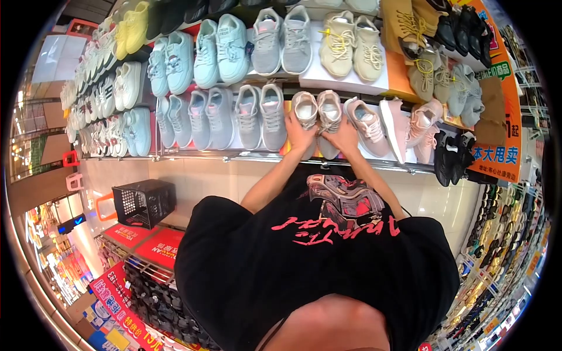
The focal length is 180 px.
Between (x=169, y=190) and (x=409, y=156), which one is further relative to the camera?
(x=169, y=190)

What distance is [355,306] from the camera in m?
0.138

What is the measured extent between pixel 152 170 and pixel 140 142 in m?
1.199

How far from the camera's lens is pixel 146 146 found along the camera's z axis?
27.33 inches

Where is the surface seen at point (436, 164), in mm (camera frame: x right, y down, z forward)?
(669, -46, 569)

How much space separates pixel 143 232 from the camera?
4.713 feet

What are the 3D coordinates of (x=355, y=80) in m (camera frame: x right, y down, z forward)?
(0.228, -0.297, 0.472)

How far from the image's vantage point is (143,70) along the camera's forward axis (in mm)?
536

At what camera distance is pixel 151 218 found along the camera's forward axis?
1272mm

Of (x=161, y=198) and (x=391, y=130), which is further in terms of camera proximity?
(x=161, y=198)

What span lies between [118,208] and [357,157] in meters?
1.929

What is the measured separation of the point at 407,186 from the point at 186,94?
1687 mm

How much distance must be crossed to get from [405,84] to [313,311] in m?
0.671

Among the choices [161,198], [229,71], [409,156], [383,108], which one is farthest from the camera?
[161,198]

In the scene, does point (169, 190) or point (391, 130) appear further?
point (169, 190)

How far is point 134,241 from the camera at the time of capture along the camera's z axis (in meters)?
1.244

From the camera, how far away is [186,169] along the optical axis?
1664 millimetres

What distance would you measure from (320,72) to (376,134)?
0.278 meters

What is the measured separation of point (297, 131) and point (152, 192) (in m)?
1.425

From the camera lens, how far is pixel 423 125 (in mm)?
447

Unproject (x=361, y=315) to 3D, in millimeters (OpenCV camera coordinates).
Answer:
(81, 143, 127)

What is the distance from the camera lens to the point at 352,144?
49.5 cm

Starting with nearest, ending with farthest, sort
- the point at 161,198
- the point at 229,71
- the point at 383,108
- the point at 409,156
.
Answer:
the point at 229,71 → the point at 383,108 → the point at 409,156 → the point at 161,198
